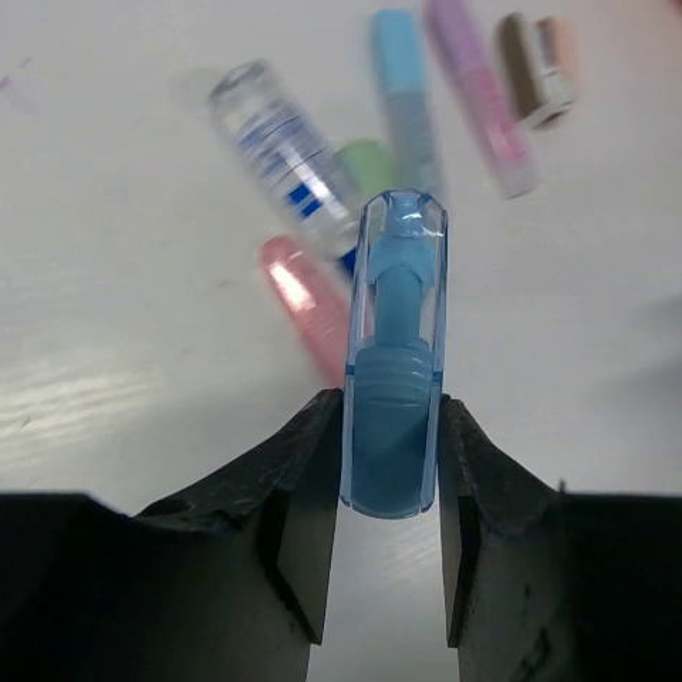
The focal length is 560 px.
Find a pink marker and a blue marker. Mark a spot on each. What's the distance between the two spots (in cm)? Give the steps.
Pink marker: at (458, 39), depth ~ 30.6 cm
Blue marker: at (394, 358), depth ~ 13.5 cm
Difference across the image ~ 17.5 cm
Depth difference = 30.6 - 13.5 = 17.1 cm
Straight-line distance = sqrt(difference across the image**2 + depth difference**2) = sqrt(17.5**2 + 17.1**2) = 24.5 cm
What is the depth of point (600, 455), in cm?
33.2
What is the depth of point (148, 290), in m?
0.235
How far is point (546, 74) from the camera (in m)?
0.315
